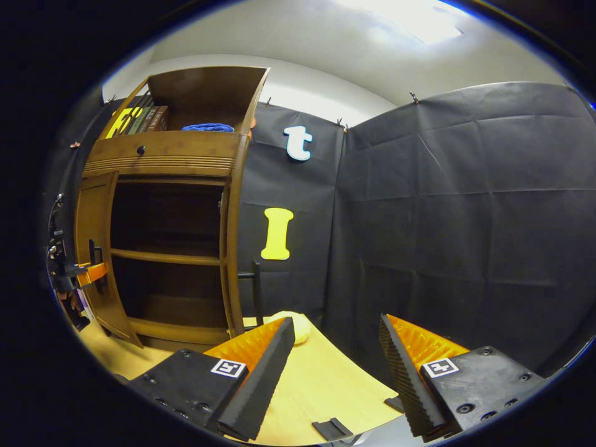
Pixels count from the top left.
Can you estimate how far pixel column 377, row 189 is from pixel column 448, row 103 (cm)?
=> approximately 65.9 cm
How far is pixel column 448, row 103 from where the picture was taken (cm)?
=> approximately 56.7 cm
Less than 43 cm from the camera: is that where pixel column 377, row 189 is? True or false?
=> false
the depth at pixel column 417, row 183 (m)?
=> approximately 0.743 m
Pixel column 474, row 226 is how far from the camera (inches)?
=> approximately 19.5 in
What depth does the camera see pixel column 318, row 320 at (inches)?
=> approximately 50.8 in
